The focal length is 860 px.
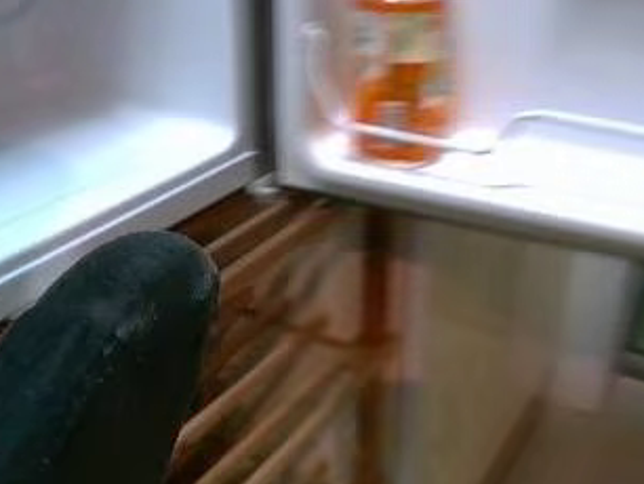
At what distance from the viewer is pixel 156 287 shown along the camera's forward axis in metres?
0.09

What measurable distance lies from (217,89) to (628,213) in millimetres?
276

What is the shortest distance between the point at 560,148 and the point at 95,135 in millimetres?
310

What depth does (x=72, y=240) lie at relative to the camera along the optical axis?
485 millimetres

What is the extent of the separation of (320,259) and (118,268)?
2.001ft

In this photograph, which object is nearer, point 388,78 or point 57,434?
point 57,434

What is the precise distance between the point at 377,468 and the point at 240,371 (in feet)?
0.75

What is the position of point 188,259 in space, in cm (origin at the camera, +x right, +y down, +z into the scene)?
(-1.4, 0.2, 9.6)

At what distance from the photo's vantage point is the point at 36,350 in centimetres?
7.3

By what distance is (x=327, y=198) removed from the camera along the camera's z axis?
0.59m

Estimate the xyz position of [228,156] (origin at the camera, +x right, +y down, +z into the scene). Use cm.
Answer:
(-6.0, -5.6, 56.7)

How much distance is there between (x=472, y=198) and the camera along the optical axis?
1.638 feet

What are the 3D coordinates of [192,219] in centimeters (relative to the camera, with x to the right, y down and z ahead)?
(-7.9, -1.4, 54.7)

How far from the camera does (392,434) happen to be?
821mm

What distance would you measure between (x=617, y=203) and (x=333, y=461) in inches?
17.48

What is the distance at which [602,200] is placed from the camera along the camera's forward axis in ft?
1.54

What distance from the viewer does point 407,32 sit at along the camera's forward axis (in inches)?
19.95

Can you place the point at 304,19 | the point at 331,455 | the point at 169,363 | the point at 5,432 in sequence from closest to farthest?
the point at 5,432 < the point at 169,363 < the point at 304,19 < the point at 331,455

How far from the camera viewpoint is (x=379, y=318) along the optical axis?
29.22 inches

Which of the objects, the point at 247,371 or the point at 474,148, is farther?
the point at 247,371

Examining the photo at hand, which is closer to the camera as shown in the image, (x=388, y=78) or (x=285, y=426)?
(x=388, y=78)

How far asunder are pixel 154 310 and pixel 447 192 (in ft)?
1.43

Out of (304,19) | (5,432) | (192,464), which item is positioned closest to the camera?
(5,432)
